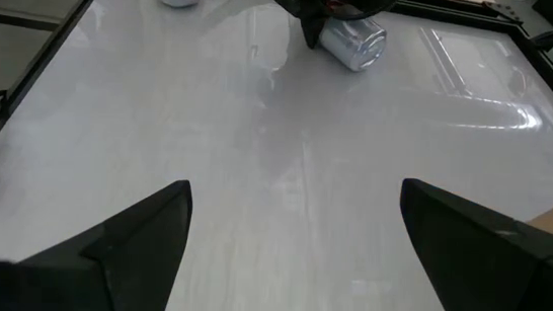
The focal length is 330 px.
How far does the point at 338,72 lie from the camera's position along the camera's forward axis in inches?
17.65

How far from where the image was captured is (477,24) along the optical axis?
608 millimetres

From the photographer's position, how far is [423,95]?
0.452 metres

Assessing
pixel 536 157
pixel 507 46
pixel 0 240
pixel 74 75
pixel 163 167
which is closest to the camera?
pixel 0 240

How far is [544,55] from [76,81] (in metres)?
0.712

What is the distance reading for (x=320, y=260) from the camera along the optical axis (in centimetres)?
28.1

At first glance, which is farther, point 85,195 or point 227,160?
point 227,160

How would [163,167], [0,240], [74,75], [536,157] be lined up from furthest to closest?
1. [536,157]
2. [74,75]
3. [163,167]
4. [0,240]

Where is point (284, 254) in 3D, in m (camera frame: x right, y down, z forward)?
(0.006, 0.082, 0.278)

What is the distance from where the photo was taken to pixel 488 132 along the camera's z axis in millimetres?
431

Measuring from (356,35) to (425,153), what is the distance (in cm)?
16.8

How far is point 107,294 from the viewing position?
0.063 meters

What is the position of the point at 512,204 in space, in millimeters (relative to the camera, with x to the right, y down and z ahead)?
(256, 53, 363)

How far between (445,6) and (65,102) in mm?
663

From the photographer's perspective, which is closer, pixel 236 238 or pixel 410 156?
pixel 236 238

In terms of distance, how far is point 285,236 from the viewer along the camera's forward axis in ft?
0.948

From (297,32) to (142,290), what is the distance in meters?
0.469

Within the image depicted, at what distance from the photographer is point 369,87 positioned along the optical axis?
440 mm

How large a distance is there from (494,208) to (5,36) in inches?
78.00

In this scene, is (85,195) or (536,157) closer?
(85,195)

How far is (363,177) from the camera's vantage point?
0.346 metres

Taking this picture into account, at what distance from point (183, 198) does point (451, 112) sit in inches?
17.17

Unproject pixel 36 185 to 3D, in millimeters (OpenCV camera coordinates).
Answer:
(-202, 26, 272)
